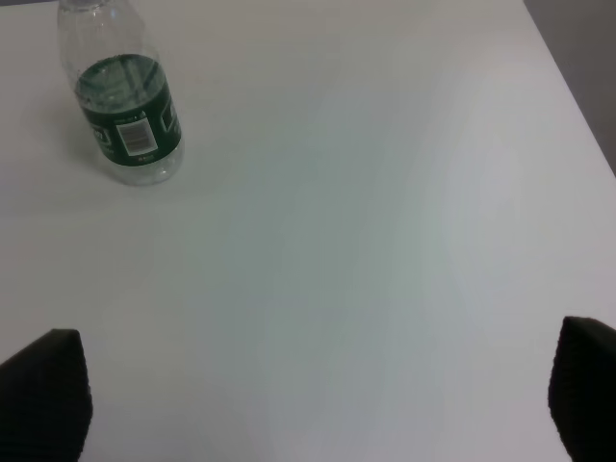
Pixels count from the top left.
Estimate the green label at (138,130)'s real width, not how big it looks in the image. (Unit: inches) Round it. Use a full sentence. The green label at (138,130) is approximately 2 in in width.
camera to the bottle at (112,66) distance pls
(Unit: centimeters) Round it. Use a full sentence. The range from the camera to the bottle at (112,66) is 36 cm.
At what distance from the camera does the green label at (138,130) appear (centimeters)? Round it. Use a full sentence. Measured from the camera, the green label at (138,130) is 39 cm away.
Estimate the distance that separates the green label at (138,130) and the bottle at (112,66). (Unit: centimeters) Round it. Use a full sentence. In the real scene, the green label at (138,130) and the bottle at (112,66) are separated by 5 cm, point to point.
